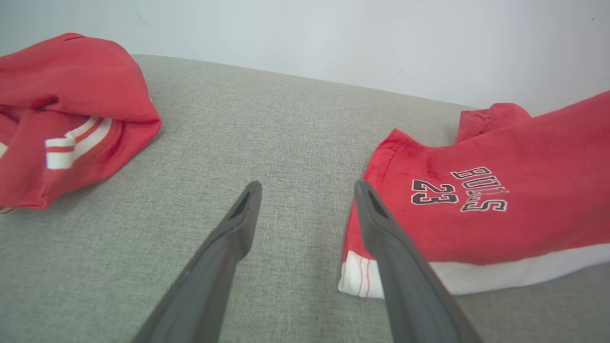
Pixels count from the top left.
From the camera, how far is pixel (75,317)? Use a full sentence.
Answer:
The z-distance from the camera to pixel (75,317) is 11.3 cm.
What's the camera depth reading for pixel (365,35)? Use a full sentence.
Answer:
Seen from the camera, pixel (365,35) lies at a depth of 51.4 cm.
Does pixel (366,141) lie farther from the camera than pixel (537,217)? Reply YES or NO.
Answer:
YES
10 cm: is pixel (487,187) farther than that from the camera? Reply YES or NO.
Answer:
YES
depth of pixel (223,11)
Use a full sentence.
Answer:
Pixel (223,11) has a depth from the camera of 48.9 cm.
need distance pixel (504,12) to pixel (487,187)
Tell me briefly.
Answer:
Straight-line distance, pixel (504,12) to pixel (487,187): 56.5 cm.
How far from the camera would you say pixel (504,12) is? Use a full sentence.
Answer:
From the viewpoint of this photo, pixel (504,12) is 47.1 cm away.
